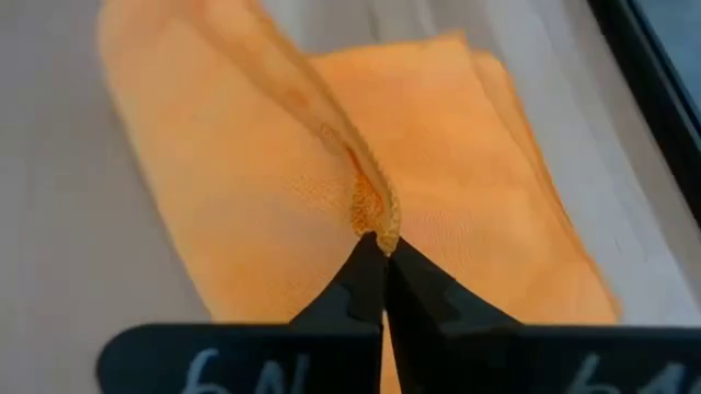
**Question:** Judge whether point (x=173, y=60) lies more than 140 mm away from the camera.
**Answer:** Yes

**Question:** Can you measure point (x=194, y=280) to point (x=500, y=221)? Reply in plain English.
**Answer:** It comes to 158 mm.

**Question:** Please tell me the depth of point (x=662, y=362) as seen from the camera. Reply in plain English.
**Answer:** The camera is 35 mm from point (x=662, y=362).

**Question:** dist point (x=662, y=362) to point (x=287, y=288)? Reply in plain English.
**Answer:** Around 139 mm, point to point.

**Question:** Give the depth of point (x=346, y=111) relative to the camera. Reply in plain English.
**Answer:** Maybe 204 mm.

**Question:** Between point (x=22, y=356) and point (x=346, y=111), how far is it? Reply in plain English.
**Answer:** It comes to 182 mm.

